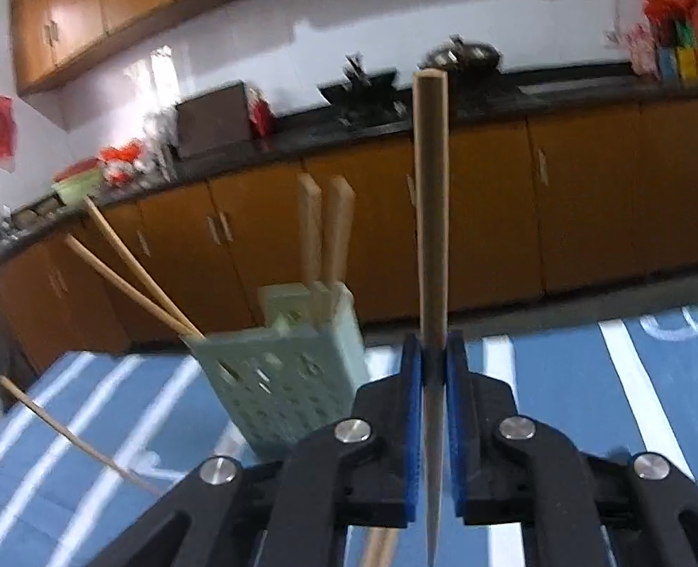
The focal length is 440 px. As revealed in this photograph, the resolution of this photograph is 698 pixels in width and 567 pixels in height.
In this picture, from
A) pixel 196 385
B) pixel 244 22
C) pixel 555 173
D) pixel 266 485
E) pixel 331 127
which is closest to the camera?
pixel 266 485

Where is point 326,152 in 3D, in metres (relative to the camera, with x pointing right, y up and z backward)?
(-0.083, 0.429, -1.395)

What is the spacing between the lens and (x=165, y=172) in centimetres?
178.7

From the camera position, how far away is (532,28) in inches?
60.12

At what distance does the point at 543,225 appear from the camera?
1373 millimetres

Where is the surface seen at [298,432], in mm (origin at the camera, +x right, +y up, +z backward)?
(-47, -128, -359)

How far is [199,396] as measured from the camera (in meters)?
0.50

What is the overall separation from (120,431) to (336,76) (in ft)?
5.71

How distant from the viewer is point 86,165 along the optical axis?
199.7 centimetres

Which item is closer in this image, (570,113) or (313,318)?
(313,318)

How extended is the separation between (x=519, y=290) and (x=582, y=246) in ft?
0.94

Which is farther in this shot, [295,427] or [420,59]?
[420,59]

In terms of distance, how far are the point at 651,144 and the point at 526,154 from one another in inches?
18.20

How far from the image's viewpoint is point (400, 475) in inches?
2.68

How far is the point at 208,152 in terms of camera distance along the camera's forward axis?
1974 millimetres

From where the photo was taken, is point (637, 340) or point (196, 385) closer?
point (637, 340)

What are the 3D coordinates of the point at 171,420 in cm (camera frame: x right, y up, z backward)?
(-21.4, -16.3, -46.8)

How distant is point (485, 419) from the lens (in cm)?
7.7

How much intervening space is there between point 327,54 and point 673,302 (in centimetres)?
177.1

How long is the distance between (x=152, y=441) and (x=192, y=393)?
0.09 m

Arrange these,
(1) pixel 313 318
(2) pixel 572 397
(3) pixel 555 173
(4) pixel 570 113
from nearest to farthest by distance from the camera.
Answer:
(1) pixel 313 318
(2) pixel 572 397
(4) pixel 570 113
(3) pixel 555 173

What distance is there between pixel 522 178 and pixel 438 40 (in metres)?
0.80

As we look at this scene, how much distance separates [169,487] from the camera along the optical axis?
37.2 centimetres
